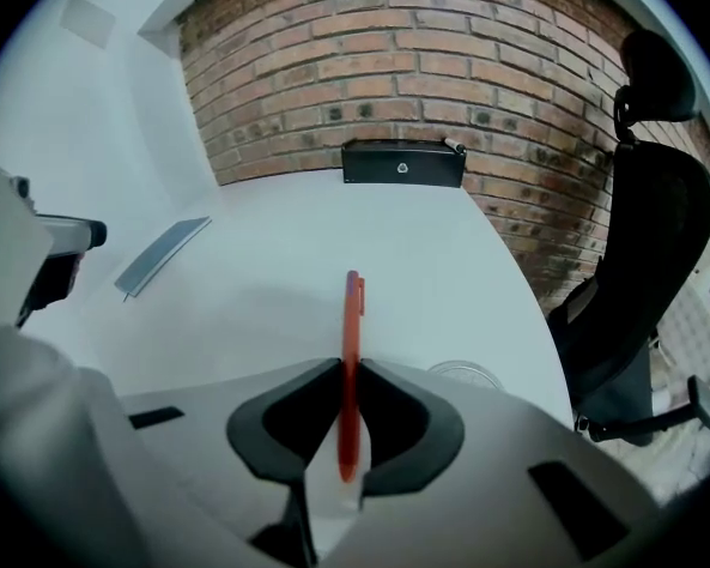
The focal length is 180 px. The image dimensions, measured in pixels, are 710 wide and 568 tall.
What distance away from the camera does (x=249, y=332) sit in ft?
0.460

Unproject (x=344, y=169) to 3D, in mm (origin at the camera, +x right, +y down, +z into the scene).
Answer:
(-22, -235, 332)

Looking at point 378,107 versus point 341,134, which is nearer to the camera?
point 378,107

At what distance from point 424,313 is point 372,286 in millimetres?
50

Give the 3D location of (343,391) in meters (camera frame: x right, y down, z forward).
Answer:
(-0.007, 0.068, 0.106)

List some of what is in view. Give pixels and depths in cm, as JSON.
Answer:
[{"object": "red pen", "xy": [352, 313], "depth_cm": 13.3}]

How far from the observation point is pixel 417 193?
295 millimetres

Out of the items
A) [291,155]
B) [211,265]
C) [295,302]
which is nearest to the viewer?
[295,302]

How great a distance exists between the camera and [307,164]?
0.460 meters

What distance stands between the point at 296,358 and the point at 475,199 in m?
0.583

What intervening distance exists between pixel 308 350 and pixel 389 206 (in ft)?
0.767

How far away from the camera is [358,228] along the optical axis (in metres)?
0.227

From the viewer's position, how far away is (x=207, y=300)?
16.8 cm

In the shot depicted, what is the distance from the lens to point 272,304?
6.21 inches

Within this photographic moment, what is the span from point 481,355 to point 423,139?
0.485 meters

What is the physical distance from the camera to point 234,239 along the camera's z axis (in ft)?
0.809

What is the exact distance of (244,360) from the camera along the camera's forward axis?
0.124 m

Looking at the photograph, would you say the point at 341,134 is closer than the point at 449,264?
No
